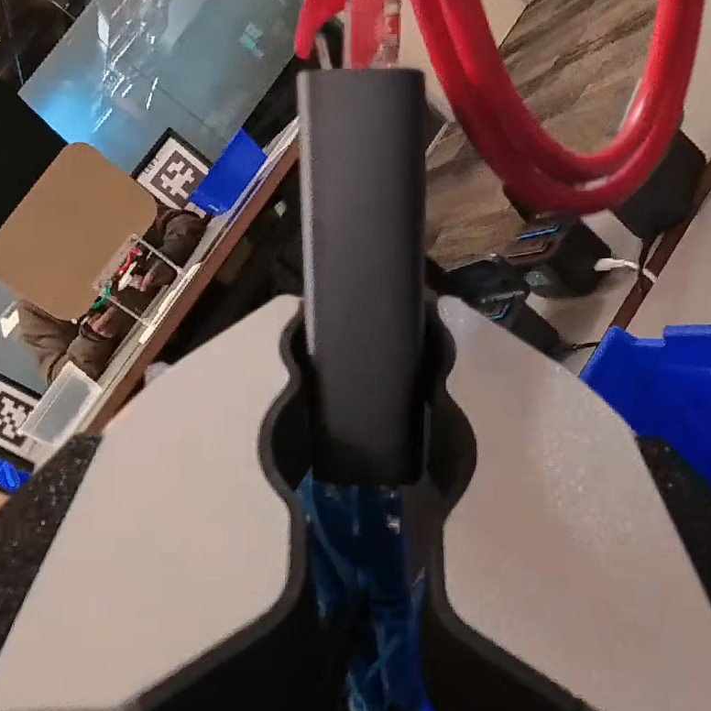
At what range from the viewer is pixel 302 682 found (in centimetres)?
7.8

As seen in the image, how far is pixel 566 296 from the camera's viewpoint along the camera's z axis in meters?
0.619

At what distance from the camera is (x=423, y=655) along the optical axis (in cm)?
7.4

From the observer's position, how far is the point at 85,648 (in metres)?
0.068

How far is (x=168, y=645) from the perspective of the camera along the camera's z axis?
0.224ft

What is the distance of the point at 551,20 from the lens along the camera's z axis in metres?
3.942

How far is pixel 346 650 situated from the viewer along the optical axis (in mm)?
110
